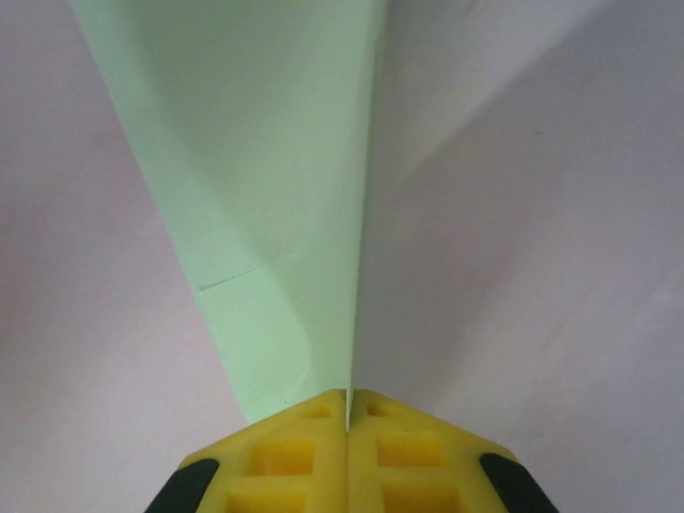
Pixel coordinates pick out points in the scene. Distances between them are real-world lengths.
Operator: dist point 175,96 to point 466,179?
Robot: 0.085m
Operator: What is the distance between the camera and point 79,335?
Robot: 0.118m
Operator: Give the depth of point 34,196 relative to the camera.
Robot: 0.123m
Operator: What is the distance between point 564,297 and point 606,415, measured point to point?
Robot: 0.031m
